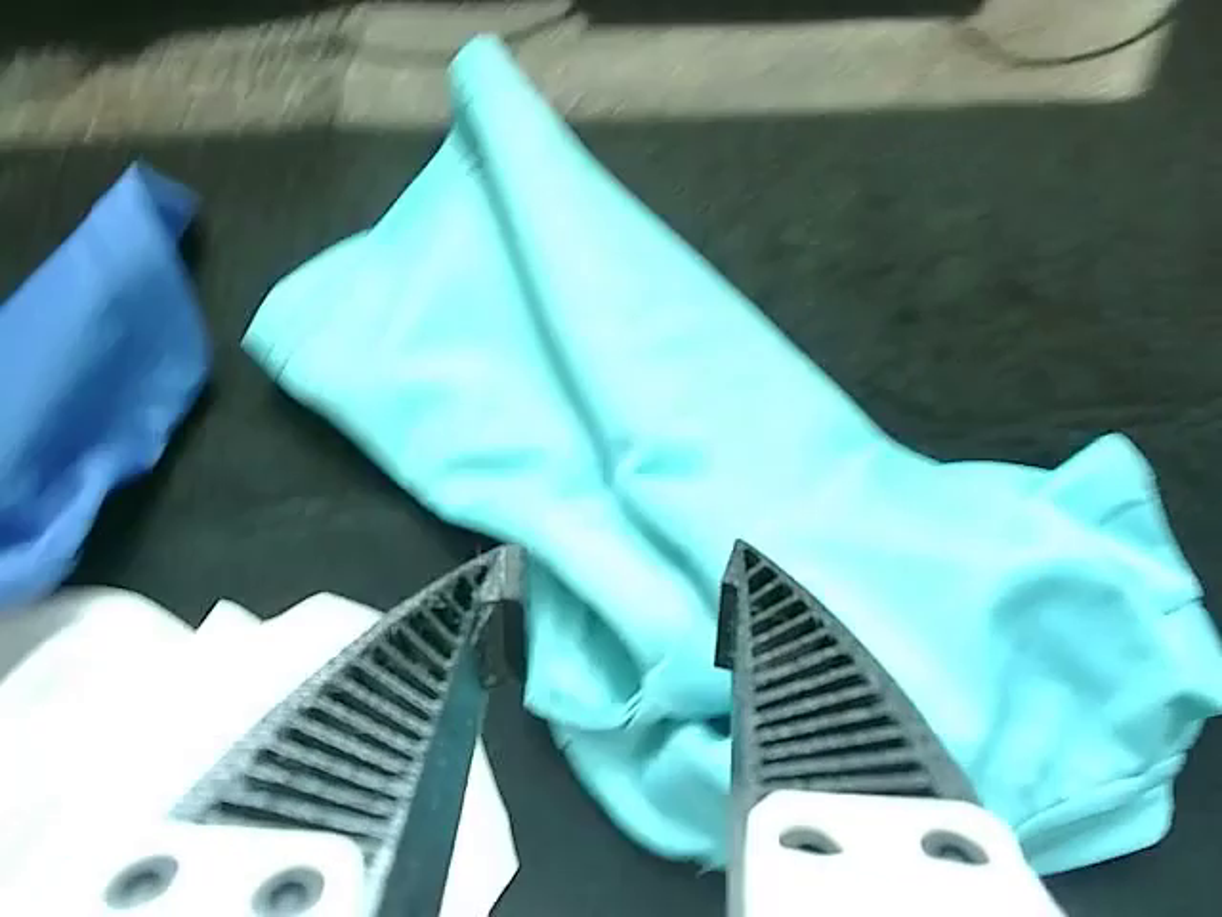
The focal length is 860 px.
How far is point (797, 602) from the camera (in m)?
0.116
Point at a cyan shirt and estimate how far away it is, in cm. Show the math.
Pixel: (726, 478)
Opposite edges: (296, 269), (1169, 822)
Span in pixels = √((1169 - 296)² + (822 - 269)²) = 1033 px
Physical span ≈ 34.2 cm
Depth = focal length × physical span / span in pixels = 860 × 34.2 / 1033 = 28.5 cm
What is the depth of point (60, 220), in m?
0.359
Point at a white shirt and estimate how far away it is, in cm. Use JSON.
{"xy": [153, 660], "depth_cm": 27.8}
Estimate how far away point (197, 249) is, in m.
0.351
